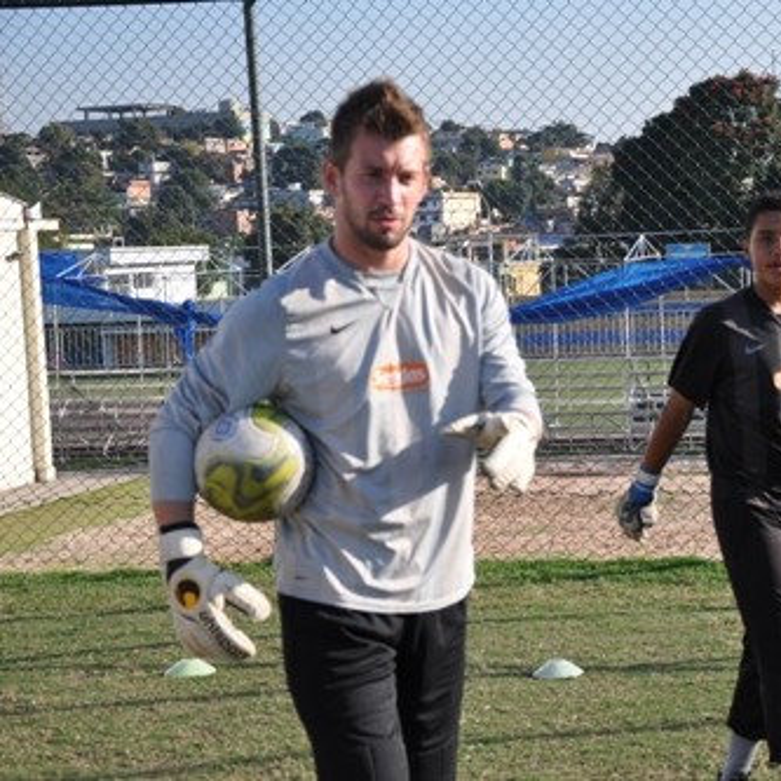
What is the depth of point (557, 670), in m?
6.96
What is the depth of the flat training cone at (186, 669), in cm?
722.3
